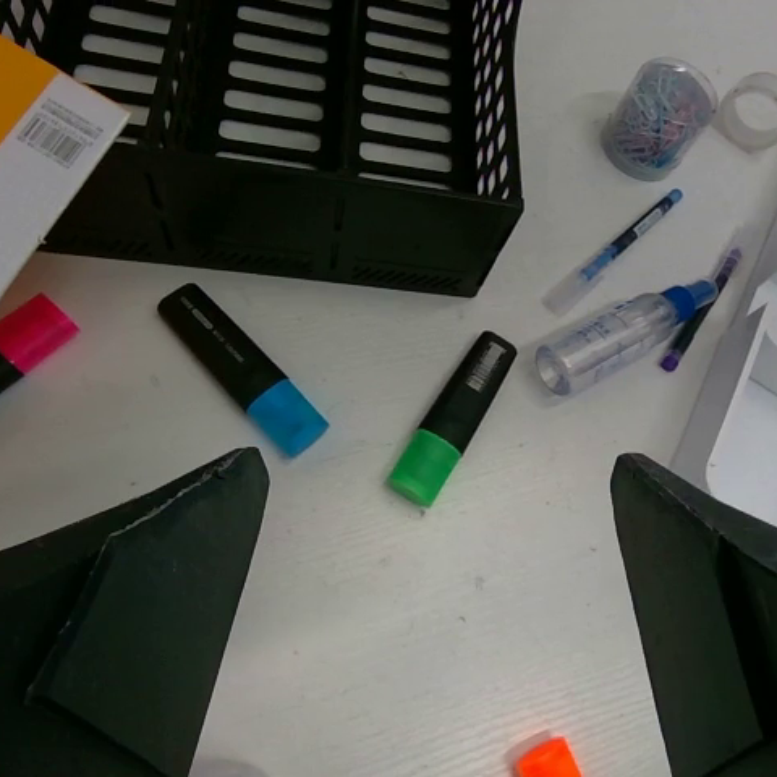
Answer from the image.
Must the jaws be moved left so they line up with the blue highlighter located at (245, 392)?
Yep
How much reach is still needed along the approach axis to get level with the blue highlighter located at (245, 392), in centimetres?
11.5cm forward.
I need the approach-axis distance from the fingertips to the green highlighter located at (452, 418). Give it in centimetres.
Approx. 11.8cm.
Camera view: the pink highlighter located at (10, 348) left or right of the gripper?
That's left.
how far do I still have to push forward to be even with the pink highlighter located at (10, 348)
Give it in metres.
Approx. 0.117m.
